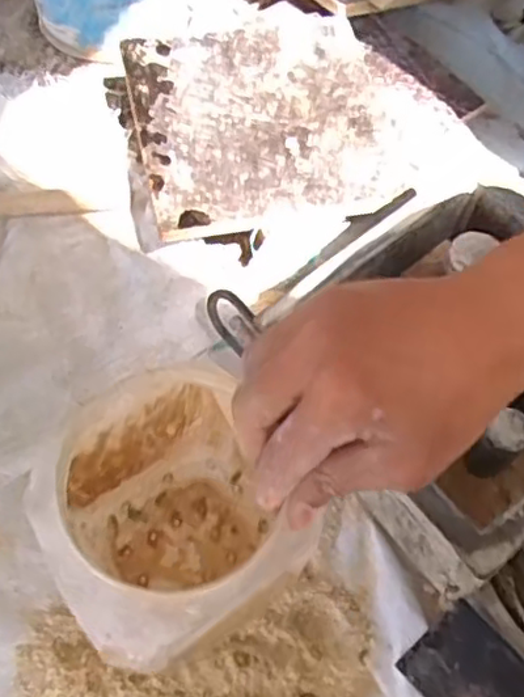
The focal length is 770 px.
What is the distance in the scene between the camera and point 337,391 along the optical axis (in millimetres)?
281

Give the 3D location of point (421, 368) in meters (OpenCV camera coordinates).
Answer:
(0.059, 0.007, 0.286)

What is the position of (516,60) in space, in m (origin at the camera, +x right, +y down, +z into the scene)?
(0.287, -0.324, 0.841)

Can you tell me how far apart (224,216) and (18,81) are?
0.919 ft

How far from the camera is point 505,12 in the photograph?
2.858 feet

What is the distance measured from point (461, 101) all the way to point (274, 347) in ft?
1.941

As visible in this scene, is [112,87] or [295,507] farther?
[112,87]

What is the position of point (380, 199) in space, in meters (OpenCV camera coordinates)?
(0.110, -0.139, 0.707)

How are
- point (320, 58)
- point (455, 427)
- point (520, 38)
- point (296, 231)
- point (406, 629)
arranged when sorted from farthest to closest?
1. point (520, 38)
2. point (320, 58)
3. point (296, 231)
4. point (406, 629)
5. point (455, 427)

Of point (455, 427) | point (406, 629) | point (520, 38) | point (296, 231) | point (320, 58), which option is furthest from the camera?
point (520, 38)

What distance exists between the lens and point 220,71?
29.59 inches

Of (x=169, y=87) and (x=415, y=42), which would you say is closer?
(x=169, y=87)

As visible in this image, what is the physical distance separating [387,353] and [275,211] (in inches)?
16.68

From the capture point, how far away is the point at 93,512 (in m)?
0.461

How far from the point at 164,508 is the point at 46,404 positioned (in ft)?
0.773

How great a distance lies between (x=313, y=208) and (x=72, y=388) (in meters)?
0.266

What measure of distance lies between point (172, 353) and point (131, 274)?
8.7 cm

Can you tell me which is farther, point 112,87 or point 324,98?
point 112,87

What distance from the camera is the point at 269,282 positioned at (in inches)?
27.12

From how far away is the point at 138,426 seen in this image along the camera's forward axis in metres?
0.399

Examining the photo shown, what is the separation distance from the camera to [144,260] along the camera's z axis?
714mm

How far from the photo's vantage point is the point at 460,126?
0.777 meters

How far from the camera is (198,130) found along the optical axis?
0.719 metres
